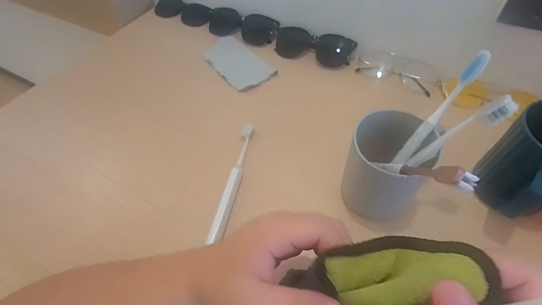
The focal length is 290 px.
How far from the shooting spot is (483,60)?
0.741 feet

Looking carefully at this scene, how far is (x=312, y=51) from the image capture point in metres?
0.498

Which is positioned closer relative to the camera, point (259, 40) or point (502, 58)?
point (502, 58)

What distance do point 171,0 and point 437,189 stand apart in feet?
1.887

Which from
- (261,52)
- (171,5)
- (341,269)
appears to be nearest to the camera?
(341,269)

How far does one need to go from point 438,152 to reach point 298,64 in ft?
0.970

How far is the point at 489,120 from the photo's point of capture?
0.736 ft

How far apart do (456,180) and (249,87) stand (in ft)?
1.133

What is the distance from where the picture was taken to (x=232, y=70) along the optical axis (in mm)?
485

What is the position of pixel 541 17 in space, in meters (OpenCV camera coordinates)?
(0.319, -0.160, 0.323)

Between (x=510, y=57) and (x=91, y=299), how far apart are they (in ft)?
1.879

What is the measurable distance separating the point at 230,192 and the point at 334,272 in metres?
0.189

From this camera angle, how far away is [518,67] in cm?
39.2

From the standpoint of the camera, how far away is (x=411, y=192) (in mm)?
313

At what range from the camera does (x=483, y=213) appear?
32.6 centimetres

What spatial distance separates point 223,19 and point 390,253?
0.500 meters

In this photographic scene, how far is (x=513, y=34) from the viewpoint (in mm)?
383

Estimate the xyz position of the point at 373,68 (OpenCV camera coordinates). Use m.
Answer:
(0.171, -0.140, 0.468)

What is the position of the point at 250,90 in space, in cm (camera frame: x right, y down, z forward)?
(-3.3, -10.0, 46.4)

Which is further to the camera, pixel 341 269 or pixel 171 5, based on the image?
pixel 171 5

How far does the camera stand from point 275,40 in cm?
52.3

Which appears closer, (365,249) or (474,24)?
(365,249)

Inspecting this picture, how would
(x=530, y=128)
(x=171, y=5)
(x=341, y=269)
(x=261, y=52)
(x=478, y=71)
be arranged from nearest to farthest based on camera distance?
(x=341, y=269), (x=478, y=71), (x=530, y=128), (x=261, y=52), (x=171, y=5)
